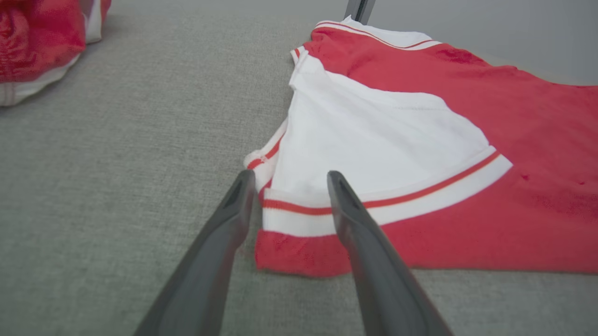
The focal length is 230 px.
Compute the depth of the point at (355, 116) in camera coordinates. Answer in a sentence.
The camera sees the point at (355, 116) at a depth of 16.4 cm.

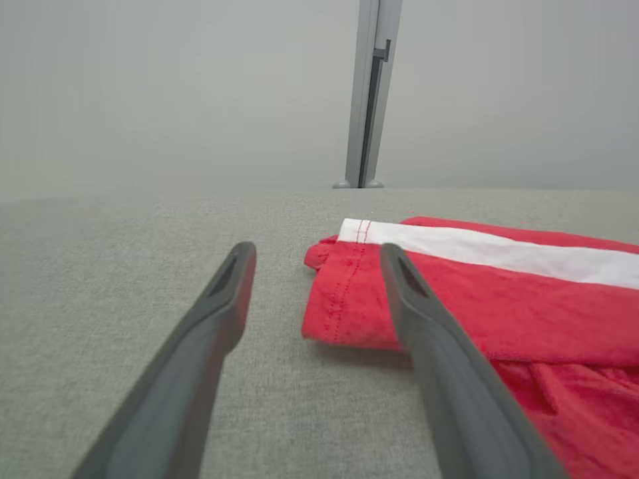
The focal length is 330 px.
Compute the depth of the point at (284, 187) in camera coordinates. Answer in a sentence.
The camera sees the point at (284, 187) at a depth of 67.5 cm.

